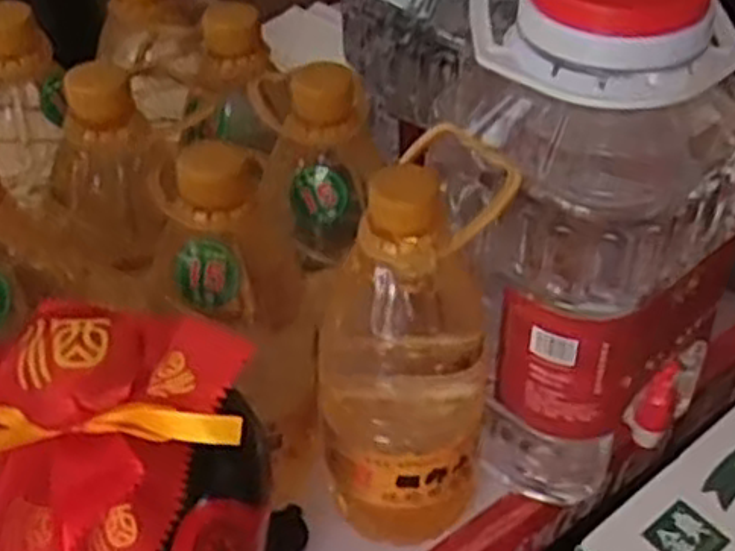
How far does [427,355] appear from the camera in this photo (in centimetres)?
45.3

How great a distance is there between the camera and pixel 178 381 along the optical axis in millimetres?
384

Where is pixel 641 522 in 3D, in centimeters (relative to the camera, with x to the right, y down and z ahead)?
(12.7, 11.5, 44.2)

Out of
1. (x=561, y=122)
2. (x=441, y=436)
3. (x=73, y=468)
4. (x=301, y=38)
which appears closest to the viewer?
(x=73, y=468)

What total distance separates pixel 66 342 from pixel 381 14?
313mm

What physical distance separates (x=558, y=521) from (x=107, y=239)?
1.069 feet

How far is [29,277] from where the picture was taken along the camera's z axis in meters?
0.464

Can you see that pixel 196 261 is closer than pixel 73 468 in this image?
No

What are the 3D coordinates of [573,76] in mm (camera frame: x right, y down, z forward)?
(92, -88, 438)

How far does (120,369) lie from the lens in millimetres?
387

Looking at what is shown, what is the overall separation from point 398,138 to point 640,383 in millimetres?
215

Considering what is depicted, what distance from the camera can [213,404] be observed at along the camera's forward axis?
1.258 ft

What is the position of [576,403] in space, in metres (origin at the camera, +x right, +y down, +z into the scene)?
(0.111, 0.068, 0.509)

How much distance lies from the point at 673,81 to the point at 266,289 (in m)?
0.217

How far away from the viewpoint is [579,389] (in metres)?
0.504

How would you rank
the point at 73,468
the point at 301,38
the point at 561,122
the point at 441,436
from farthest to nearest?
the point at 301,38 > the point at 441,436 > the point at 561,122 > the point at 73,468

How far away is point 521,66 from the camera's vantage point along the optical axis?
17.97 inches

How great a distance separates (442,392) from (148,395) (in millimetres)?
149

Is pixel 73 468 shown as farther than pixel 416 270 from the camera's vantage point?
No

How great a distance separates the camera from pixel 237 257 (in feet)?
1.556

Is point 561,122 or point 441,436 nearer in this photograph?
point 561,122

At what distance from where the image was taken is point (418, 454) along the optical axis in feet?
1.633

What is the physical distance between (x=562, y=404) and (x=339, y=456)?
0.122 metres
